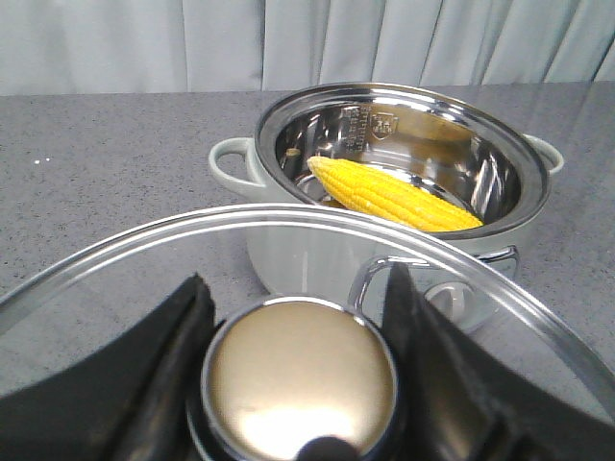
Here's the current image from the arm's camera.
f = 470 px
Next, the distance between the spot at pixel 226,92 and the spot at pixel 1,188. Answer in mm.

about 348 mm

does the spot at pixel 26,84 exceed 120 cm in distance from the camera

no

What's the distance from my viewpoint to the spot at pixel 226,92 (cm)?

about 74.1 cm

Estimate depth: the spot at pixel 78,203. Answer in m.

about 0.496 m

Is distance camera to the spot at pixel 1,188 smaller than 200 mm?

no

